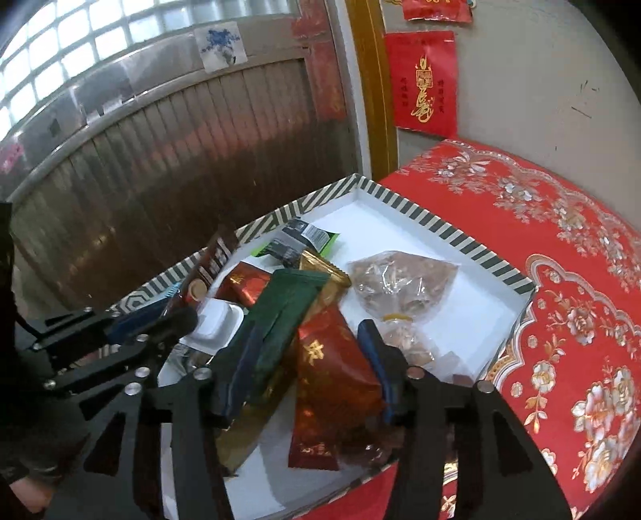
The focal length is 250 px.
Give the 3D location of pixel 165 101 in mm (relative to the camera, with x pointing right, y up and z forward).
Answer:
(-211, 239, 262)

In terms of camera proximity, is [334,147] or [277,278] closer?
[277,278]

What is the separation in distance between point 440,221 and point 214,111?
363 millimetres

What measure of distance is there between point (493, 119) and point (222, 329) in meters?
0.595

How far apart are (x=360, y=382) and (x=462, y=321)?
124mm

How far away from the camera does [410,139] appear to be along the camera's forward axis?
543 millimetres

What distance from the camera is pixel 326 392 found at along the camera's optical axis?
3.72 inches

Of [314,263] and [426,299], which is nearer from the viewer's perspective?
[426,299]

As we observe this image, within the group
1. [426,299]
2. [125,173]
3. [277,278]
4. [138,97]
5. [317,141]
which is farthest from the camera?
[317,141]

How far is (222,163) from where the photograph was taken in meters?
0.380

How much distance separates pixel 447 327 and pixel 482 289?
51 millimetres

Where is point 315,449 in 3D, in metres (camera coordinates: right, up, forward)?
(0.005, -0.110, 0.115)

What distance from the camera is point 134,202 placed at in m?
0.305

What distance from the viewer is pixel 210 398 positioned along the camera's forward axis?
68 mm

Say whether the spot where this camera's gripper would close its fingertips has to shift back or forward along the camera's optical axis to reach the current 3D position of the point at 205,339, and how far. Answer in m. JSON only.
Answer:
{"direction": "forward", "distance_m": 0.024}

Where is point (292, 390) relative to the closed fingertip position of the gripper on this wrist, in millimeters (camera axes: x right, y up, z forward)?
(-11, -50, 20)

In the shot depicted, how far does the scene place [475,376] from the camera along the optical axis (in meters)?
0.128

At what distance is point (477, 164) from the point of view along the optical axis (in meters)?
0.325

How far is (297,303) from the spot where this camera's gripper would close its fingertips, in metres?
0.027

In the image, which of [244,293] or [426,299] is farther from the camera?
[244,293]

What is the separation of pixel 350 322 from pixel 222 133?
14.06 inches

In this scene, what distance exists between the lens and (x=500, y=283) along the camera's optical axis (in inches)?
6.00

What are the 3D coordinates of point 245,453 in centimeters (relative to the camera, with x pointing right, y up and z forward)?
(-4.0, -12.2, 11.8)

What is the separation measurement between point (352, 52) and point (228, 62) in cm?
28.7

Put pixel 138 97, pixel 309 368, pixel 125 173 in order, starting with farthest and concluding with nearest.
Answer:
pixel 125 173 > pixel 138 97 > pixel 309 368

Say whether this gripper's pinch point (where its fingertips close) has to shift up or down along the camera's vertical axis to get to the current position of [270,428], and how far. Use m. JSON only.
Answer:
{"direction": "down", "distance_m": 0.073}

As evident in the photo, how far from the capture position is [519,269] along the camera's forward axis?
176 millimetres
